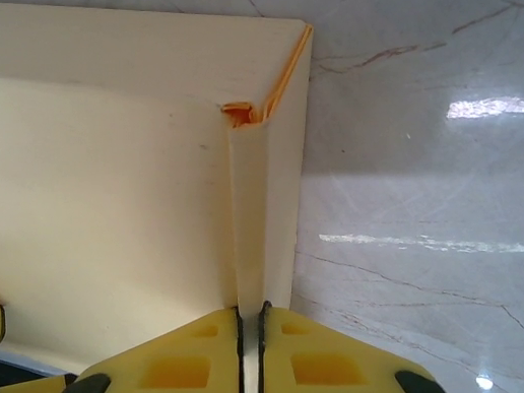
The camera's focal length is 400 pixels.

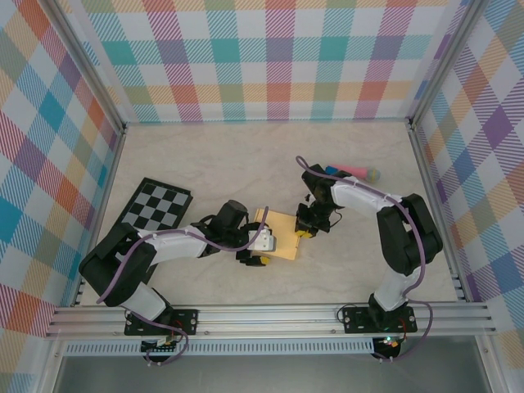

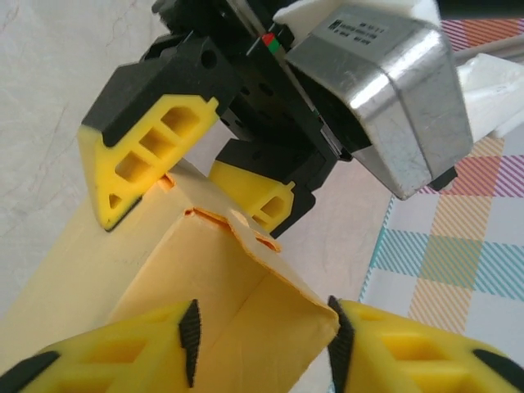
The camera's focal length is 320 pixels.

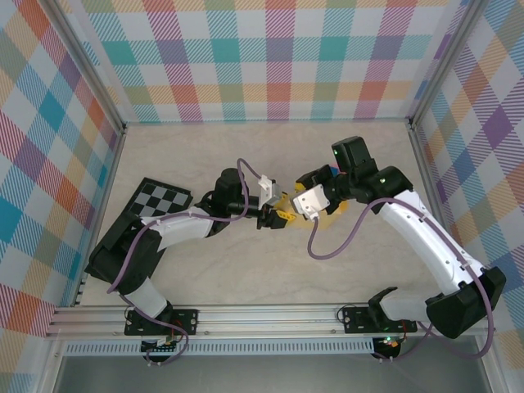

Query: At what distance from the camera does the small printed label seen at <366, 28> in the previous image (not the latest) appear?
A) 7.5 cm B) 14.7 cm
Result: A
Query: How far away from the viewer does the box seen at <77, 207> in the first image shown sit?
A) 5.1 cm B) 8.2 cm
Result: B
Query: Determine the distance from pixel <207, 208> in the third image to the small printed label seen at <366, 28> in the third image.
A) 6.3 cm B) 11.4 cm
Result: A
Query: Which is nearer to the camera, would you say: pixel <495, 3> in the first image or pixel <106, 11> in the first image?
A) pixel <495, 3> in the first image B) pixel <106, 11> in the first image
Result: A
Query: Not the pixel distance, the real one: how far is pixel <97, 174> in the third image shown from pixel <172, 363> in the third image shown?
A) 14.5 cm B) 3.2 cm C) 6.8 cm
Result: C
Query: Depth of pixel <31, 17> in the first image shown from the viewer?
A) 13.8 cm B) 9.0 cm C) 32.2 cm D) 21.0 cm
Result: B
